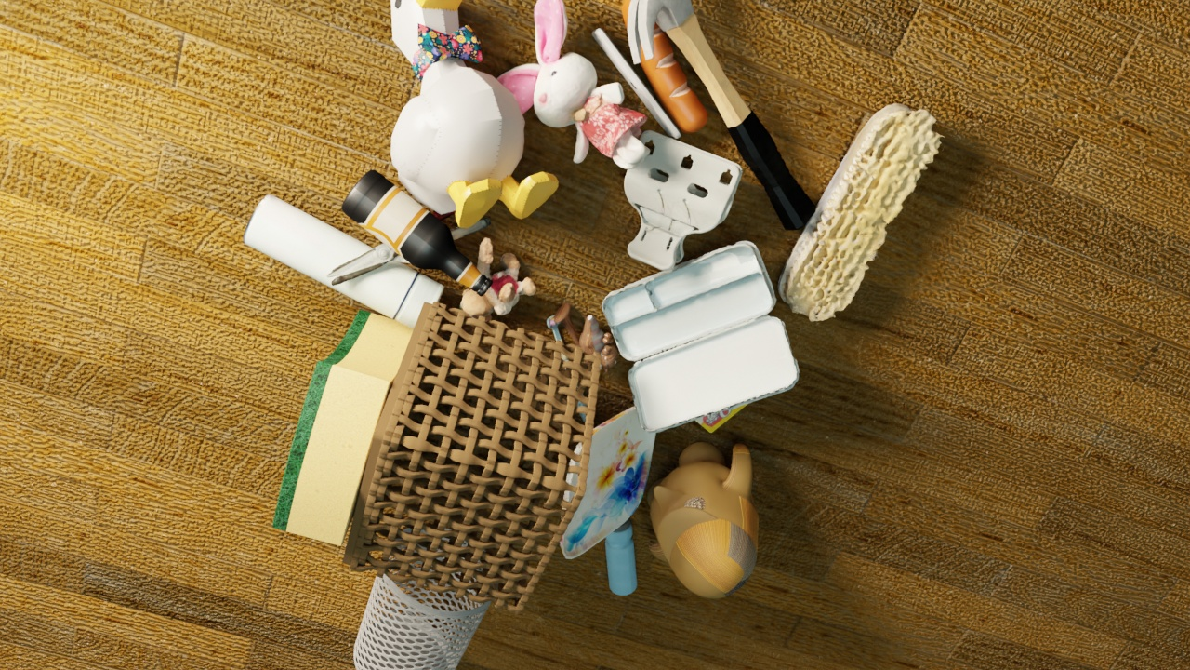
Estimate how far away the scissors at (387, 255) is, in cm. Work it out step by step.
Edges: (329, 277), (487, 218)
Actual span across the line of sight ≈ 19.6 cm
Span in the image = √((487 − 329)² + (277 − 218)²) = 169 px
Focal length ≈ 850 px
Depth = focal length × actual span / span in the image = 850 × 19.6 / 169 = 98.6 cm
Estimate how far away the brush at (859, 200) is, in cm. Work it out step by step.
Edges: (916, 109), (799, 313)
Actual span across the line of sight ≈ 27.8 cm
Span in the image = √((916 − 799)² + (313 − 109)²) = 235 px
Depth = focal length × actual span / span in the image = 850 × 27.8 / 235 = 100.6 cm
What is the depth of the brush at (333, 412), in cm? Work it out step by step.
Edges: (374, 313), (301, 536)
Actual span across the line of sight ≈ 27.1 cm
Span in the image = √((374 − 301)² + (536 − 313)²) = 235 px
Depth = focal length × actual span / span in the image = 850 × 27.1 / 235 = 98.0 cm
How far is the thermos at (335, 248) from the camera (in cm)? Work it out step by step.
Edges: (256, 207), (438, 301)
Actual span across the line of sight ≈ 24.3 cm
Span in the image = √((438 − 256)² + (301 − 207)²) = 205 px
Depth = focal length × actual span / span in the image = 850 × 24.3 / 205 = 100.8 cm
